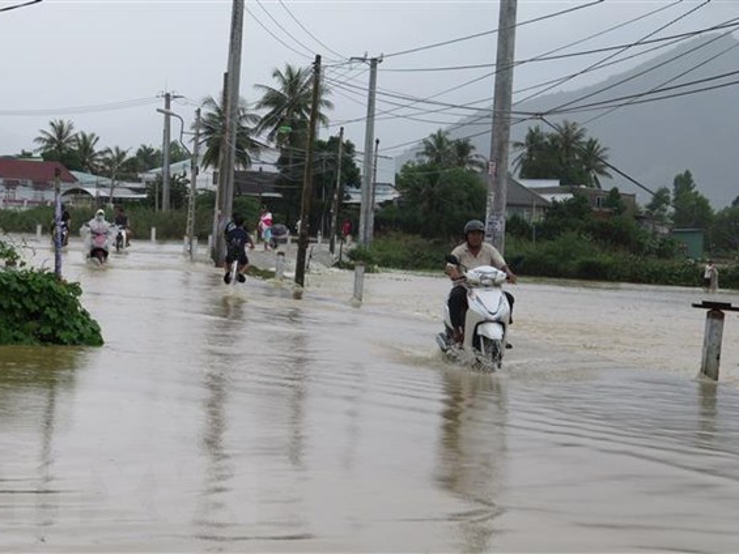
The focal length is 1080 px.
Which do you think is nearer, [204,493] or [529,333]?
[204,493]

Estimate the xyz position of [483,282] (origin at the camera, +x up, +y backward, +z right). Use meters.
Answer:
(-0.06, -11.78, 1.24)

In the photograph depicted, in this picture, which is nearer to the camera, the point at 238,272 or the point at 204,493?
the point at 204,493

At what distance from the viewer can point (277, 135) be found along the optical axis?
75.4 m

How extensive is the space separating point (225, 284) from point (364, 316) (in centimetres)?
513

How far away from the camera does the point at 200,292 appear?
22150 mm

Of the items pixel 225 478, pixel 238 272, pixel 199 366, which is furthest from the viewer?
pixel 238 272

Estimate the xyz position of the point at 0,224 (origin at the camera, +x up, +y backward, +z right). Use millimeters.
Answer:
(3243, -65959, -22579)

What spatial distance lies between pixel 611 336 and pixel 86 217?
1995 inches

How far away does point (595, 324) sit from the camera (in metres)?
24.1

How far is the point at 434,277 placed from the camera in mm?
47255

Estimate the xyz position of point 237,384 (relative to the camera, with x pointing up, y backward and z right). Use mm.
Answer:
(-939, -9381, -1150)

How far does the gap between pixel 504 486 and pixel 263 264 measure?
33637mm

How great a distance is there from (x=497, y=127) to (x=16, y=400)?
12.4 meters

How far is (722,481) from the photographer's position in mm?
6449

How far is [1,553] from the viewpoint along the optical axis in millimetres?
4247

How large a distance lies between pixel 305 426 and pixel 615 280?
183 ft

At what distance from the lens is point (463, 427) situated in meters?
7.89

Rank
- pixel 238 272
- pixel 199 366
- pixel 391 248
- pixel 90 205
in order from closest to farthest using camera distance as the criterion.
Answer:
pixel 199 366, pixel 238 272, pixel 391 248, pixel 90 205

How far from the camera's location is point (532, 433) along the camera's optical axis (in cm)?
782

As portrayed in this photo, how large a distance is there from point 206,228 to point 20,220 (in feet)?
37.7

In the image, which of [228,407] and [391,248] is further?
[391,248]

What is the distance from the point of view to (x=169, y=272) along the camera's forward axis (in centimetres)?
2844
